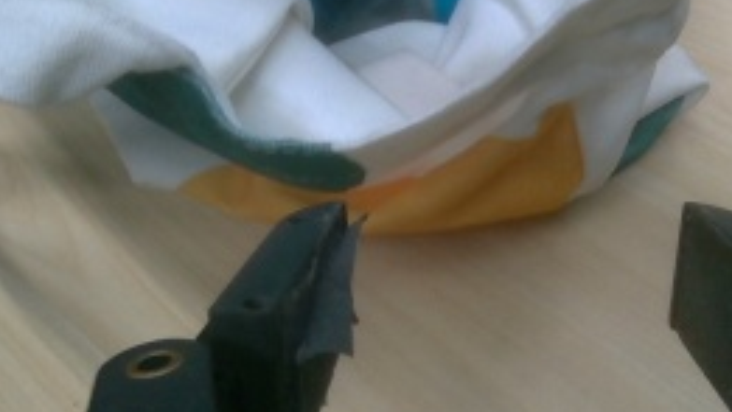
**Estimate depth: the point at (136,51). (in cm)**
~12.9 cm.

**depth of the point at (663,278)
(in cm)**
~17.0 cm.

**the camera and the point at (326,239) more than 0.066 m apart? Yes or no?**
Yes.

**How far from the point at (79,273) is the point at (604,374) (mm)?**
~167 mm.

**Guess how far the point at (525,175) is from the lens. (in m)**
~0.160 m.

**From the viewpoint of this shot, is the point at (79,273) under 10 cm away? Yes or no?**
No.

